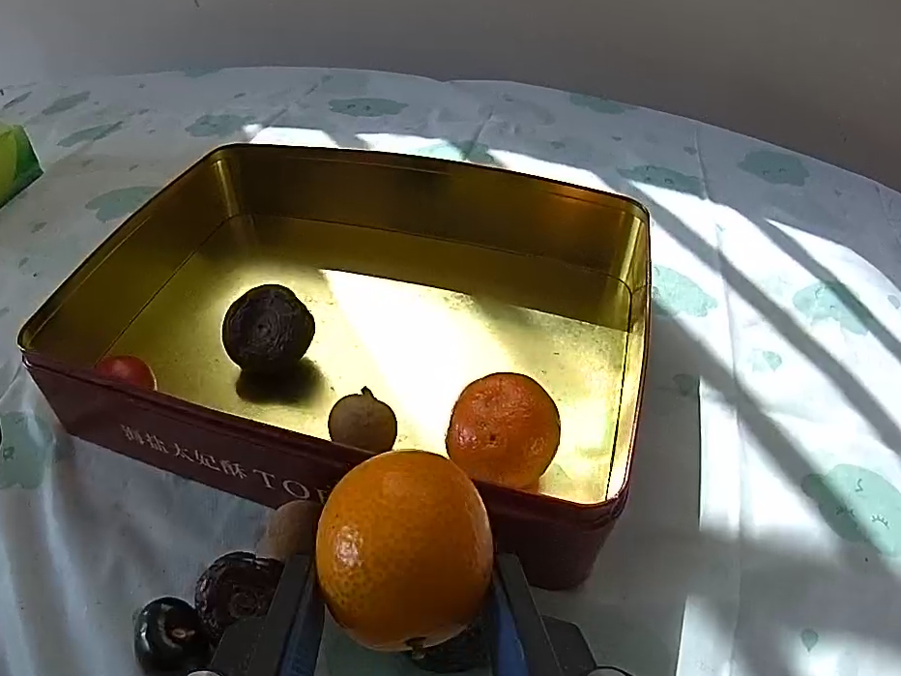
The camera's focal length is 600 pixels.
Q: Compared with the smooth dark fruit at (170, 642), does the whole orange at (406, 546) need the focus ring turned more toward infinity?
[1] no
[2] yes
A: 1
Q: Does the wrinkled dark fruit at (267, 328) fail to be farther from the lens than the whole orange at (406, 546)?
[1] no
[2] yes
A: 1
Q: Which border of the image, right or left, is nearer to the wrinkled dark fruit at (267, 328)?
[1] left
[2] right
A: 1
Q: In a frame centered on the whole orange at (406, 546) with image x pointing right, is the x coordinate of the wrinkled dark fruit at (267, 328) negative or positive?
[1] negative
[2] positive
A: 1
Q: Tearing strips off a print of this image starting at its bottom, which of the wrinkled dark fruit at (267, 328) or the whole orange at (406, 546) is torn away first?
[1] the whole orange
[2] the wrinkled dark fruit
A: 1
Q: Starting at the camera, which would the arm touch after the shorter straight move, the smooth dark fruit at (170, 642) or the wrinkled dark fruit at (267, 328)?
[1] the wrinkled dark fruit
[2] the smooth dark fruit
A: 2
